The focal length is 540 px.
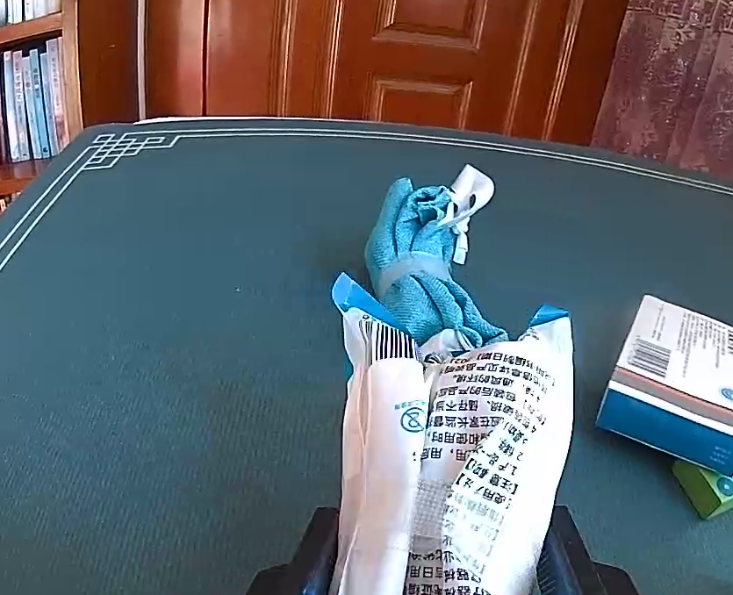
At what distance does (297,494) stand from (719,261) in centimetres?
34.6

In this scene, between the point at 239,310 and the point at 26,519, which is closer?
the point at 26,519

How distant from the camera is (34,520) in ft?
0.53

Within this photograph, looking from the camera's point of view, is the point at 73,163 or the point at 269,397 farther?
the point at 73,163

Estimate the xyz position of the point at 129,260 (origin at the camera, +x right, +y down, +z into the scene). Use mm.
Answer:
(-136, -25, 289)

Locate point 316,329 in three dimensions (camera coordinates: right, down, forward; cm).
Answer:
(-2.3, 1.5, 25.0)

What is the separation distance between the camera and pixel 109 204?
34.0cm

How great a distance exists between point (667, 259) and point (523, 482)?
0.31 m

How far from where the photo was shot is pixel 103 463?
0.18 metres

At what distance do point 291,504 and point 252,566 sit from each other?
0.03 meters

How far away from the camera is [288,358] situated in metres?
0.23

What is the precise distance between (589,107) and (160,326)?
94.5cm

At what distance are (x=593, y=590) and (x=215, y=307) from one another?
0.719ft

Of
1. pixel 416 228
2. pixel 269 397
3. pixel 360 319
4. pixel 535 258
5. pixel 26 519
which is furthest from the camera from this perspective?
pixel 535 258

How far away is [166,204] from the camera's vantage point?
33.9cm

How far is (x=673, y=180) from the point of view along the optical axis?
463mm

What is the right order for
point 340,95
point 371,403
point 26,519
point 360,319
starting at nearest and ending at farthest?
point 371,403 < point 360,319 < point 26,519 < point 340,95

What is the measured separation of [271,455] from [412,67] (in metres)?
0.86

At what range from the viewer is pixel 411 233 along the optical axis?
9.35 inches

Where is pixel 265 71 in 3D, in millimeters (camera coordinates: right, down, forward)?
(-188, -404, 898)

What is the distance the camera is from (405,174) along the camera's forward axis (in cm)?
39.2

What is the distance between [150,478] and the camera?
181mm

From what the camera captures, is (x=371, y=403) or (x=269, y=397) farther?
(x=269, y=397)
